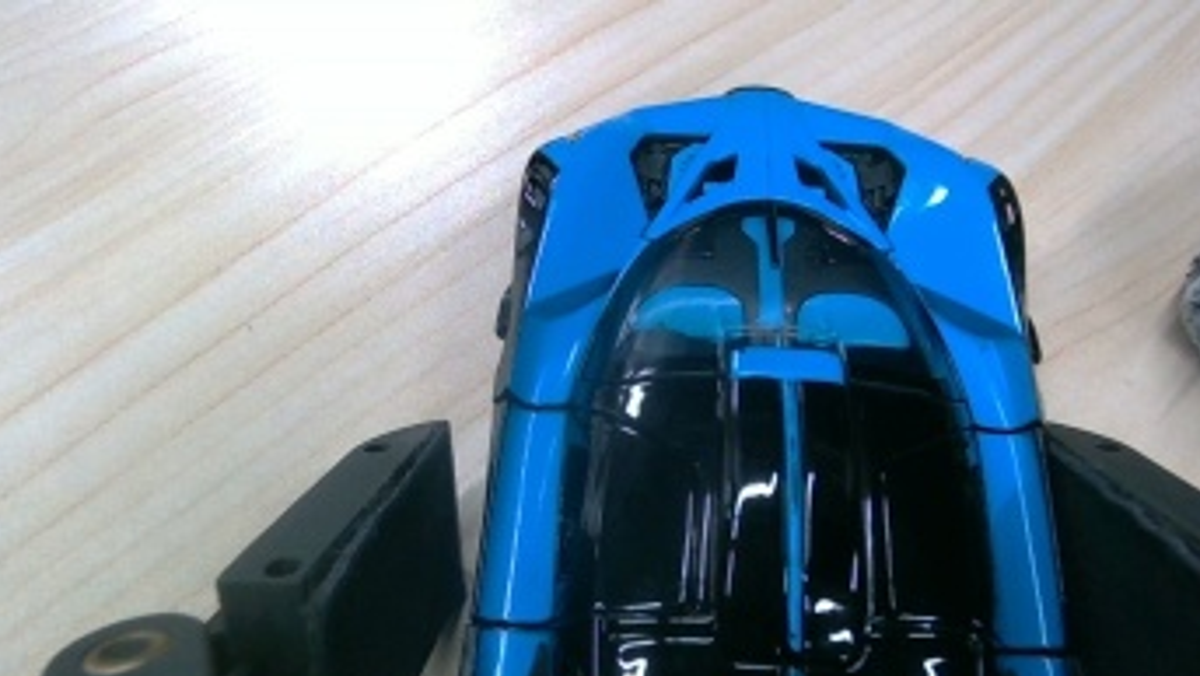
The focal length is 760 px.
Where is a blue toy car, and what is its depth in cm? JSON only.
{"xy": [767, 663], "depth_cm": 6.7}
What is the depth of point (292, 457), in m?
0.112
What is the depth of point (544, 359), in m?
0.082
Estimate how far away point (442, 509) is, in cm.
8.6
